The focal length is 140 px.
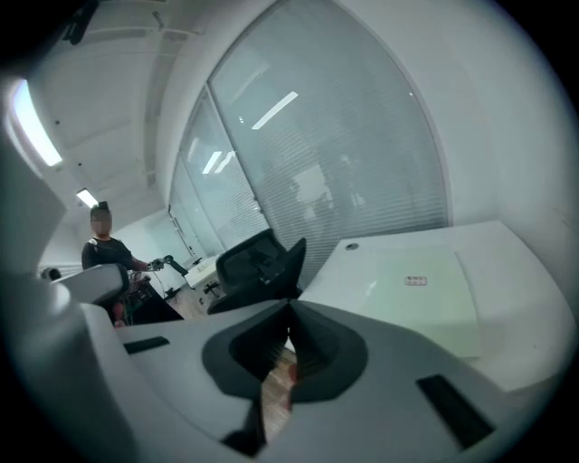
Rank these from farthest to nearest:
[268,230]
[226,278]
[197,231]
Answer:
1. [197,231]
2. [268,230]
3. [226,278]

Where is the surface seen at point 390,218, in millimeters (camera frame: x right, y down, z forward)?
(473, -56, 574)

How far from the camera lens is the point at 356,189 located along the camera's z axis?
2.005ft

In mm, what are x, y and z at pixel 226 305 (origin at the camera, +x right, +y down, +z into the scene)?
(-213, 247, 391)

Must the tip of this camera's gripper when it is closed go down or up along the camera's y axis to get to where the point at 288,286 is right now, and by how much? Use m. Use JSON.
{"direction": "down", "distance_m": 0.198}

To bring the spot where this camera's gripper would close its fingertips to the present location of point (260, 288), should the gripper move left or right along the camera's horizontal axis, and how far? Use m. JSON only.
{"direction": "left", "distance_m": 0.103}

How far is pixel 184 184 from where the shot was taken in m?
1.708

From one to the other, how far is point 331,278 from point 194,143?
1.779m

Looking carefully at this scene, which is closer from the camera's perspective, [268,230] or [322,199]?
[268,230]

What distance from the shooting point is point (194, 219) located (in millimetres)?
1957

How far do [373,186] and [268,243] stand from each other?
1.794 ft

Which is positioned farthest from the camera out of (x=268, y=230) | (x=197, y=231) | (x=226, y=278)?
(x=197, y=231)

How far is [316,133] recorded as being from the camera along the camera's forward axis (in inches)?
23.29

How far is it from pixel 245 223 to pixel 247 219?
0.211 feet

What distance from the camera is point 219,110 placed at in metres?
0.821

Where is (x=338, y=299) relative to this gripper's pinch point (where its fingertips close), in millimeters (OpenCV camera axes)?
(153, 164, 280)

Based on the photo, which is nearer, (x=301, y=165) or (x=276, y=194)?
(x=301, y=165)

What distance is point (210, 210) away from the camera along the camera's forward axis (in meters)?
1.504

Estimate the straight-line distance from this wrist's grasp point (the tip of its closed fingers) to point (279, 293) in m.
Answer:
0.489

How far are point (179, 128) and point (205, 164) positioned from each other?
86.7 cm

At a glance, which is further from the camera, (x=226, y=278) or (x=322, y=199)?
(x=322, y=199)

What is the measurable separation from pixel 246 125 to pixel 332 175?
0.679 m

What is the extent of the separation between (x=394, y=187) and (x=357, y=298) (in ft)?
1.644

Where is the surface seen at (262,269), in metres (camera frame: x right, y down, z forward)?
(-0.099, 0.138, 0.455)

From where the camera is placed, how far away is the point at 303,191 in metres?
0.770

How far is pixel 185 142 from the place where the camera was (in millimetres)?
1265

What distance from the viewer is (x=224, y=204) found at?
1.270 m
